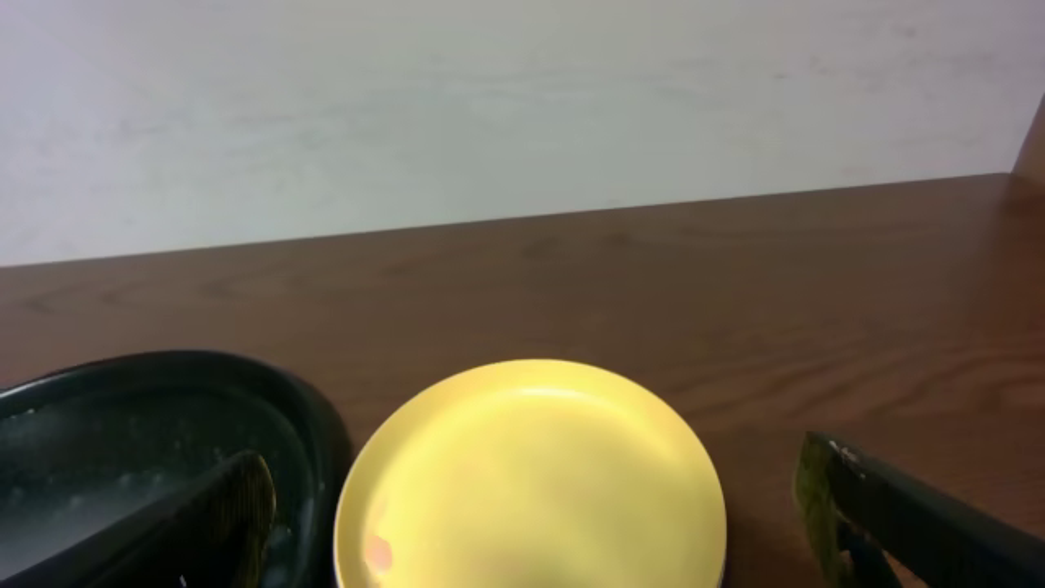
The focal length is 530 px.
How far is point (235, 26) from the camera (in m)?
0.508
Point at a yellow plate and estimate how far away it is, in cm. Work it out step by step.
Location: (531, 482)
Endpoints: (350, 473), (715, 473)
Span in pixels = 715 - 350 = 365 px
True span ≈ 18.9 cm
Distance from the camera = focal length × true span / span in pixels = 530 × 18.9 / 365 = 27.4 cm
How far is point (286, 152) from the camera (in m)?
0.572
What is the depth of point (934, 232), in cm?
50.6
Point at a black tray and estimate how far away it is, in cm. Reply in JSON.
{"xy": [124, 423], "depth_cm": 36.3}
